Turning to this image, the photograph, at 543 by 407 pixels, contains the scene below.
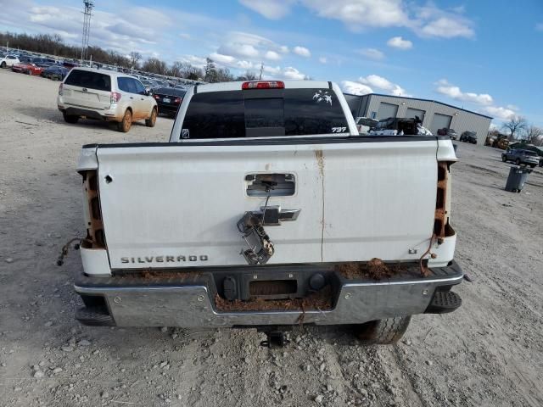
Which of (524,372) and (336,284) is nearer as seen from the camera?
(336,284)

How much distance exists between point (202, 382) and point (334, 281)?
4.03ft

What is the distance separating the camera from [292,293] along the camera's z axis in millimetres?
2816

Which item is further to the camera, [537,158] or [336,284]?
[537,158]

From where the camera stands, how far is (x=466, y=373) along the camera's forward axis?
318cm

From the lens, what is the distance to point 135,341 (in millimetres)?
3393

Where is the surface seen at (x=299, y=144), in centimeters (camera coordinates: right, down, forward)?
(18, -37, 256)

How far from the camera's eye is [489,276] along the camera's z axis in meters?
5.25

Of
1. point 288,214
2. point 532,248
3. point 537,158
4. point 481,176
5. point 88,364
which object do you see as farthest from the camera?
point 537,158

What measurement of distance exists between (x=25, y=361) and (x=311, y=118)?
131 inches

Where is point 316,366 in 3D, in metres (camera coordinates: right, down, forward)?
(0.36, 1.28, 3.16)

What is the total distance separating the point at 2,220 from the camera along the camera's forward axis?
559 cm

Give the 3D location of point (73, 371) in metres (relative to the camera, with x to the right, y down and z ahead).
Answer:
(-1.46, 1.24, 2.96)

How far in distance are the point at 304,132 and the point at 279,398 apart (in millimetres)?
2538

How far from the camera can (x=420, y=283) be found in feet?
8.65

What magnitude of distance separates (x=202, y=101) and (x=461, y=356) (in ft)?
11.4

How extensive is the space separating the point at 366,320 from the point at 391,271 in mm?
375

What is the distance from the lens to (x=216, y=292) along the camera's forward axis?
8.93 ft

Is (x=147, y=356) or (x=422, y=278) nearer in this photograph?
(x=422, y=278)

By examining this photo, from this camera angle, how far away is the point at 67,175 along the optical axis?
831 centimetres

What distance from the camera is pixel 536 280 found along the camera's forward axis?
17.4 feet

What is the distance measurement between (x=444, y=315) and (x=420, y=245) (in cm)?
179

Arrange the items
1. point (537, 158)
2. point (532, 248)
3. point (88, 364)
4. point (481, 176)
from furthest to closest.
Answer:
point (537, 158) > point (481, 176) > point (532, 248) > point (88, 364)
